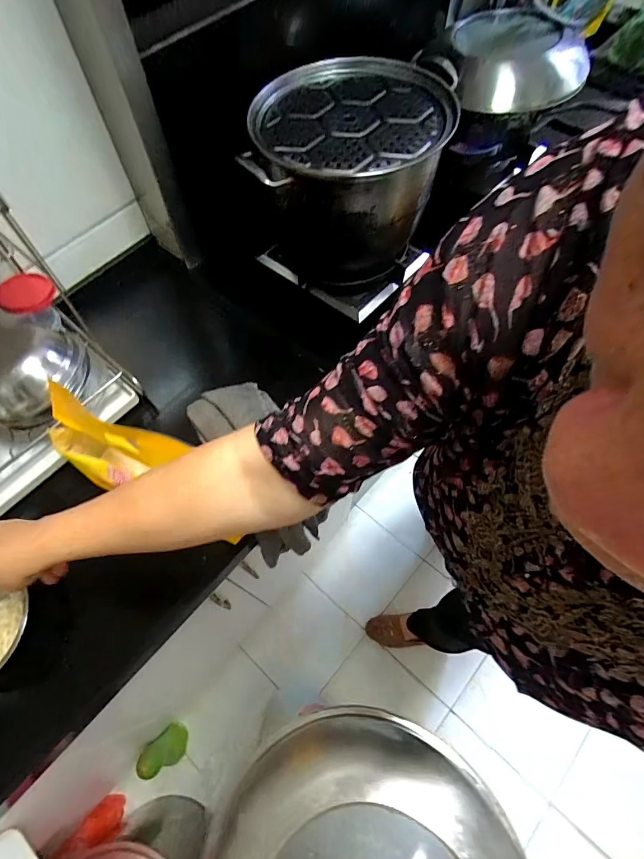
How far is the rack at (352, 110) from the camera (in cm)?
56.6
